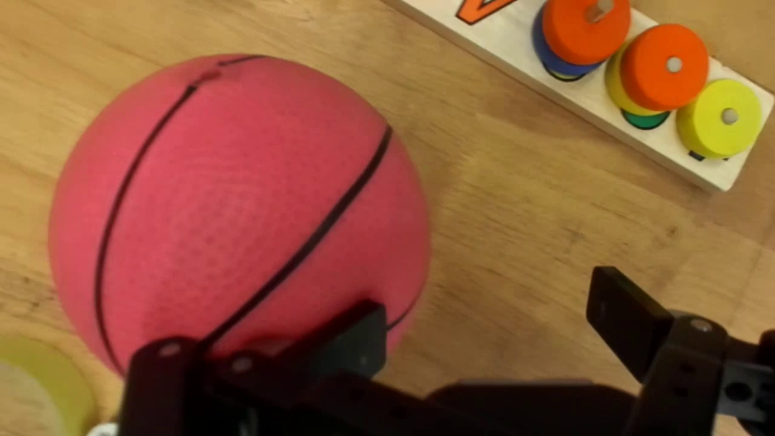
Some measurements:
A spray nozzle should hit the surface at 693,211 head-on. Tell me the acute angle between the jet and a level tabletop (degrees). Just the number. 90
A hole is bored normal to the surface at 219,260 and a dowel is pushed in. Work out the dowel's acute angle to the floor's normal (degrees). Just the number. 7
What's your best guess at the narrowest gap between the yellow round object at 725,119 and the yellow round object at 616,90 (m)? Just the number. 0.010
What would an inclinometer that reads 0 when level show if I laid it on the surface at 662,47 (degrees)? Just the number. 1
